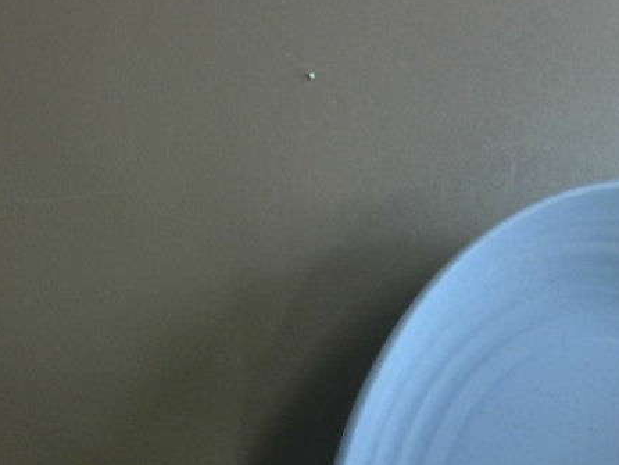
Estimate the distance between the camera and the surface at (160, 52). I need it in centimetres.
18.2
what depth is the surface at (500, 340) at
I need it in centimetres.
19.5
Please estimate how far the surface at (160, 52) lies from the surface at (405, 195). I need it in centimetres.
8.4
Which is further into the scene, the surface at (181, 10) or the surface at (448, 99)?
surface at (448, 99)
